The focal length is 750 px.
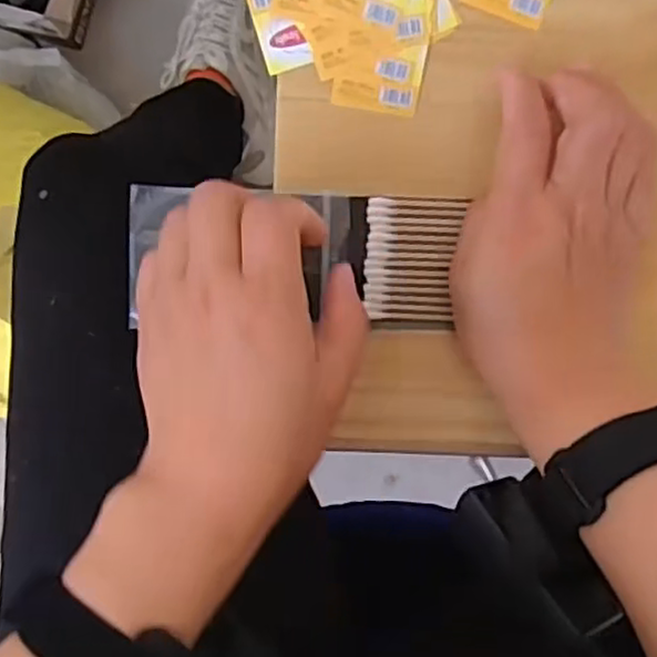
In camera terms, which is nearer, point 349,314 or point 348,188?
point 349,314

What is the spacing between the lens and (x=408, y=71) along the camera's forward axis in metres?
0.347

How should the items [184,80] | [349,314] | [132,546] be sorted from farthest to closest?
1. [184,80]
2. [349,314]
3. [132,546]

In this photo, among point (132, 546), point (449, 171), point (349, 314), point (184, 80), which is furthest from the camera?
point (184, 80)

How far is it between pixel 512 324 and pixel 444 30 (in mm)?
142

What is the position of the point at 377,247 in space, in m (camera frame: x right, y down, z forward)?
(0.022, -0.037, 0.347)

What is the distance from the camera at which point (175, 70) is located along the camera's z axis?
2.544 feet

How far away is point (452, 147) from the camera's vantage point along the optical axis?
0.344m

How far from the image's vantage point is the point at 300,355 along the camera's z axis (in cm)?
26.8

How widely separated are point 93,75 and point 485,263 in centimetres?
72.1

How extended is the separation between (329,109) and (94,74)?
0.637 metres

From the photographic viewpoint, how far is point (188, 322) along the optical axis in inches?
10.60

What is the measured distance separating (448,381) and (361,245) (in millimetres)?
81

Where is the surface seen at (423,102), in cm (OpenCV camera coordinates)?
(4.3, -10.4, 34.7)

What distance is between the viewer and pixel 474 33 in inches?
13.72

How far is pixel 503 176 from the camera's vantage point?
0.312m

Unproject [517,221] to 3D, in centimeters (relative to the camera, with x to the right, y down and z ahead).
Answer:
(7.6, -4.3, 30.6)

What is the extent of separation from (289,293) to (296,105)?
0.122m

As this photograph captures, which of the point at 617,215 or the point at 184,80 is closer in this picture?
the point at 617,215

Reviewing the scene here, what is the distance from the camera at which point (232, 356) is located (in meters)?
0.259

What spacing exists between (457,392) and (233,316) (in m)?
0.148

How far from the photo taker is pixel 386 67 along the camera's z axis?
34.6 centimetres

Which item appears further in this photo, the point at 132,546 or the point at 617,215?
the point at 617,215
